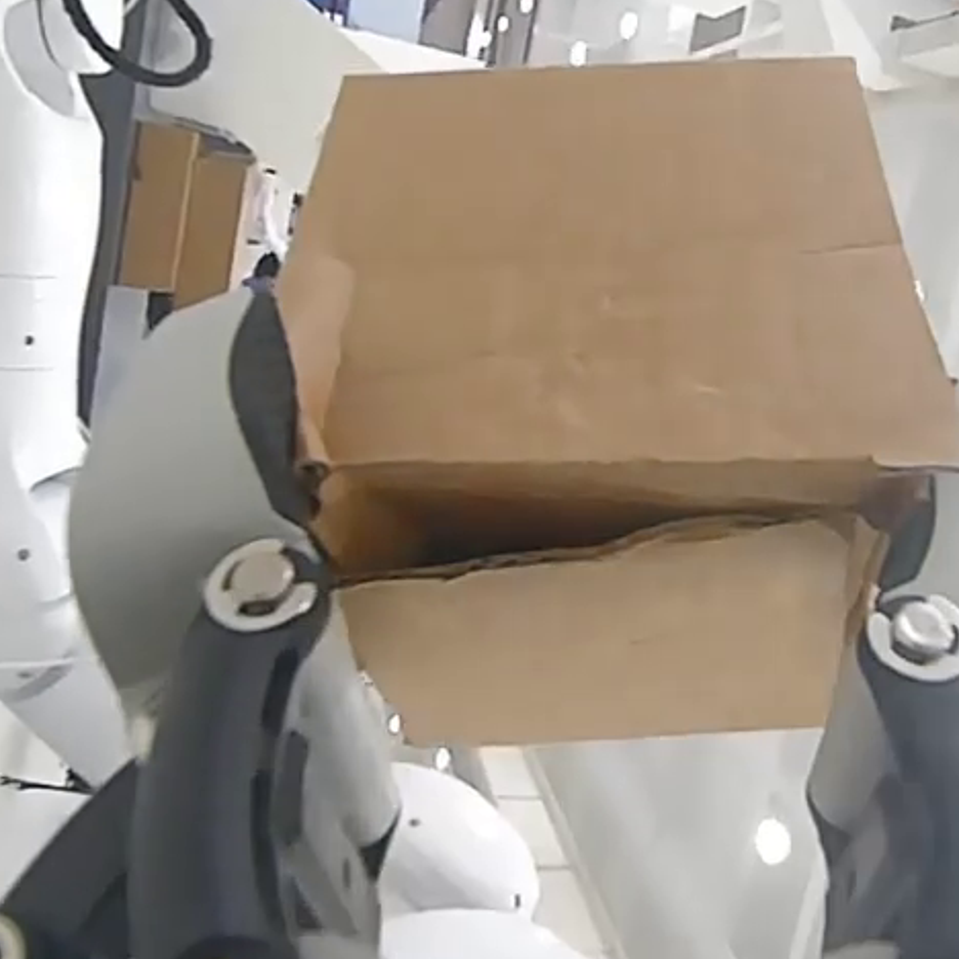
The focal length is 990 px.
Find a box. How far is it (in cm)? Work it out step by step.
Location: (632, 398)
Edges: (303, 419), (947, 380)
Size in pixels = √((947 - 303)² + (419 - 380)²) = 645 px
Real size ≈ 7.1 cm
Distance = focal length × real size / size in pixels = 990 × 7.1 / 645 = 10.9 cm
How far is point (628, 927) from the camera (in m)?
7.398
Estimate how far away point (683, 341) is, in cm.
11.3
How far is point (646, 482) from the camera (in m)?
0.106
